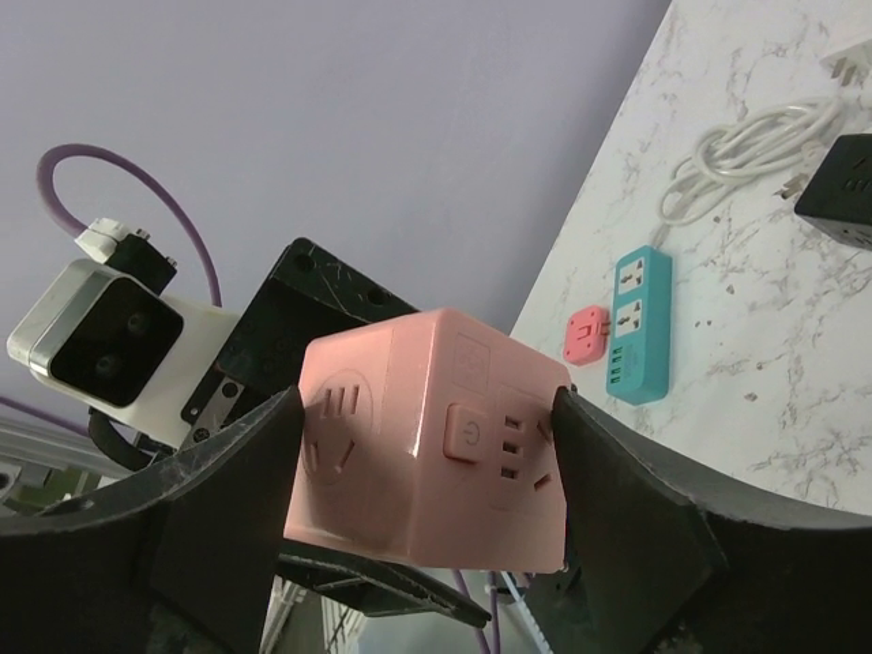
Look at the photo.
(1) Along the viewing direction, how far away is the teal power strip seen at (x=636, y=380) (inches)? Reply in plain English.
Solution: In camera coordinates, the teal power strip has a depth of 19.2 in.
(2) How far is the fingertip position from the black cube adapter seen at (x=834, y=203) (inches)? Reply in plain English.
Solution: The Euclidean distance from the gripper fingertips to the black cube adapter seen at (x=834, y=203) is 13.4 in.
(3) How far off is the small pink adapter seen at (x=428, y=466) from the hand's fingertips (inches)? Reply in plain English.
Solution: Straight-line range from the fingertips to the small pink adapter seen at (x=428, y=466): 1.2 in.
